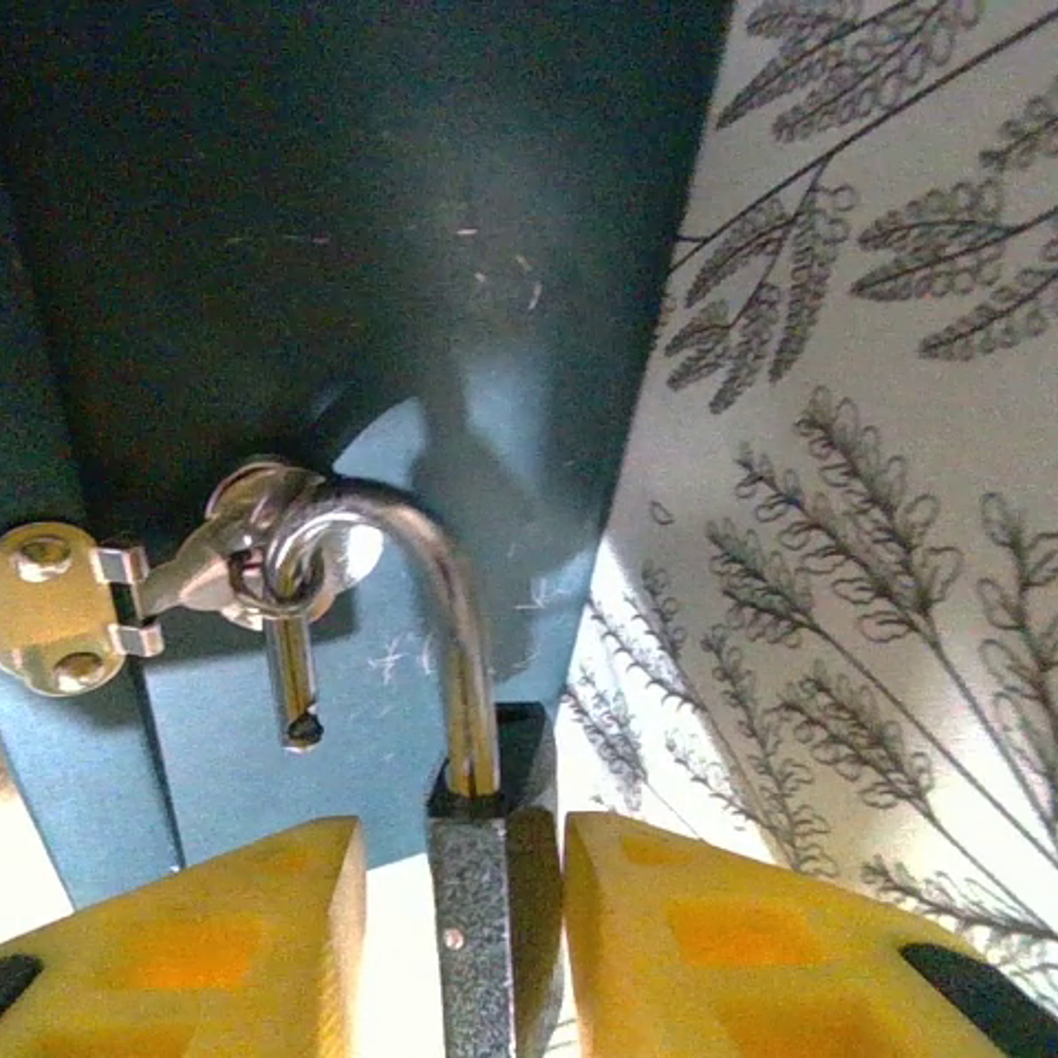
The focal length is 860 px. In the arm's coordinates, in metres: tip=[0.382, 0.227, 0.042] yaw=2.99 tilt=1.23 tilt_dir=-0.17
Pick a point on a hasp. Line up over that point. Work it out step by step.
Hasp: at (73, 607)
Going straight down, the gripper lands at: (464, 856)
Offset right in the image ≈ -0.014 m
Offset up in the image ≈ 0.030 m
Image right, in the arm's axes = (cos(yaw), sin(yaw)) = (cos(2.99), sin(2.99)) = (-0.989, 0.151)
Image up, in the arm's axes = (-sin(yaw), cos(yaw)) = (-0.151, -0.989)
Move = offset right × image right + offset up × image up = -0.014 × (-0.989, 0.151) + 0.030 × (-0.151, -0.989) = (0.009, -0.032) m
Goal = tip + move = (0.382, 0.227) + (0.009, -0.032) = (0.391, 0.195) m
Length of the move = √(0.009² + (-0.032)²) = 0.033 m
Lined up before the move (within 0.02 m)? 0.033 ≥ 0.02, so no
